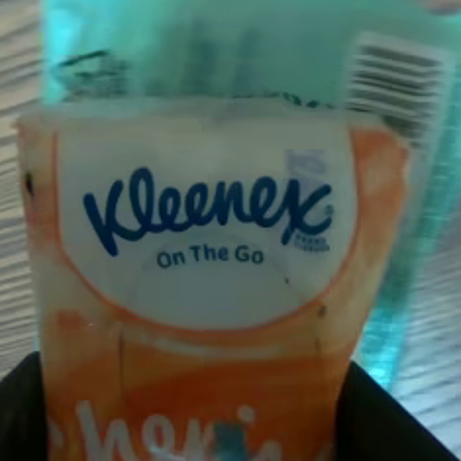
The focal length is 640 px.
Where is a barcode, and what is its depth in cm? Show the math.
Location: (397, 67)
Edge pixels: (349, 76), (443, 103)
Size in the image = √((443 - 349)² + (103 - 76)²) = 98 px
Real size ≈ 1.6 cm
Depth = focal length · real size / size in the image = 640 · 1.6 / 98 = 10.4 cm
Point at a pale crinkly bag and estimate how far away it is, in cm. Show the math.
Location: (214, 206)
Edge pixels: (38, 303), (371, 303)
Size in the image = 371 - 38 = 333 px
Real size ≈ 4.3 cm
Depth = focal length · real size / size in the image = 640 · 4.3 / 333 = 8.3 cm
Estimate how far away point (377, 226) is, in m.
0.08
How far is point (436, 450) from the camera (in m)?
0.07
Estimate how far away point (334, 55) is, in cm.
10.1
